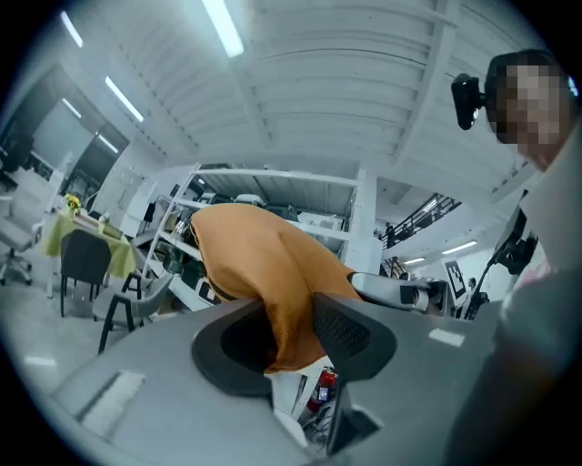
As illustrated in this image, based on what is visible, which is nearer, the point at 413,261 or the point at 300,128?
the point at 300,128

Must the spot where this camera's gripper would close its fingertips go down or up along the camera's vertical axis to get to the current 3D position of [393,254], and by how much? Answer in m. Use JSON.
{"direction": "down", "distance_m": 0.945}

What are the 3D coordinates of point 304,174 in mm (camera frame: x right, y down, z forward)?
(95, -449, 1057)

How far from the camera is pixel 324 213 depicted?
1573 mm

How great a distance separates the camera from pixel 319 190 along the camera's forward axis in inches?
46.88

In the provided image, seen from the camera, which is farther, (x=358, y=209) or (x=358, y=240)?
(x=358, y=240)

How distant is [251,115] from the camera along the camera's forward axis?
4.654 ft

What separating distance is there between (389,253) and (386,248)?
28.62 inches

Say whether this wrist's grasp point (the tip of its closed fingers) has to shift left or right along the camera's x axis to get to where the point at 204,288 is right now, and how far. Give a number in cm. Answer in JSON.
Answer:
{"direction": "left", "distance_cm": 77.5}

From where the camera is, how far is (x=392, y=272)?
444.9 centimetres

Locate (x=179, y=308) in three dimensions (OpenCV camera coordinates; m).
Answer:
(-1.419, 0.986, 1.294)

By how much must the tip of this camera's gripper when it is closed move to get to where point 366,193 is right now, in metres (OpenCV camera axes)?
(0.833, -0.466, 1.300)

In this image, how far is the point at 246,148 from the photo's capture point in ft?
7.02

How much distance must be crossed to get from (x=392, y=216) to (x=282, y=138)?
7.52m

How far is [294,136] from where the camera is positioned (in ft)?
5.94

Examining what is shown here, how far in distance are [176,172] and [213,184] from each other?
3.83 meters

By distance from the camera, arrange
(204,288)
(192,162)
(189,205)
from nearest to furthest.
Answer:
(204,288), (189,205), (192,162)

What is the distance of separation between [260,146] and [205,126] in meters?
1.19

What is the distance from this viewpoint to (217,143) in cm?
228.1

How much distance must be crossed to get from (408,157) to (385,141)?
1.413 feet

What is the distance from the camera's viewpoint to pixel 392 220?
6.63 m

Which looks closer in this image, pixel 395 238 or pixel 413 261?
pixel 413 261

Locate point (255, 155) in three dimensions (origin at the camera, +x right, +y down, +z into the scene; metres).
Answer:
(-0.624, -1.250, 2.083)

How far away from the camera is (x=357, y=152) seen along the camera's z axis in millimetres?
1645

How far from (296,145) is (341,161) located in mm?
723

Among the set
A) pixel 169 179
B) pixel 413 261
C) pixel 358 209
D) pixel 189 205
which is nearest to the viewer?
pixel 358 209

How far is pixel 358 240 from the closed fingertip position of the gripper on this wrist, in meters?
1.31
